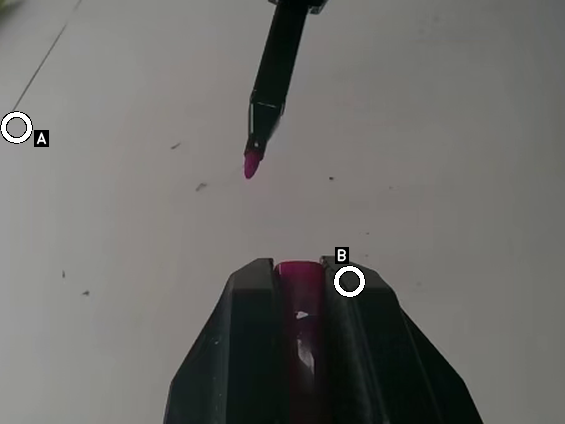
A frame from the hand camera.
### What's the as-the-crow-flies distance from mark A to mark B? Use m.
0.319 m

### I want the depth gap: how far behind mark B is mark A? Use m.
0.245 m

